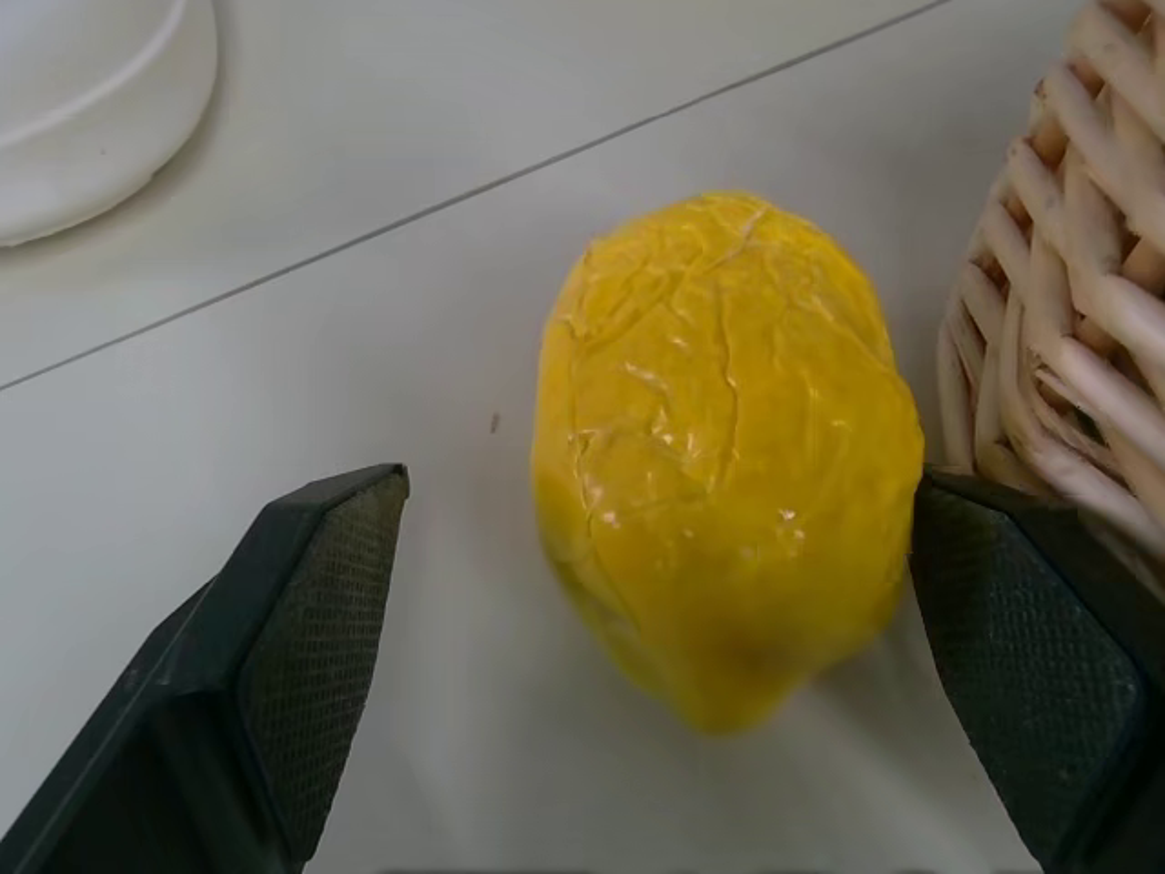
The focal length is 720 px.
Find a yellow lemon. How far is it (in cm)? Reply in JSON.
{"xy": [729, 457], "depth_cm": 7.5}
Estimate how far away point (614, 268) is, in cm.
9.2
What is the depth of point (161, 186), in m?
0.17
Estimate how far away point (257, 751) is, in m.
0.06
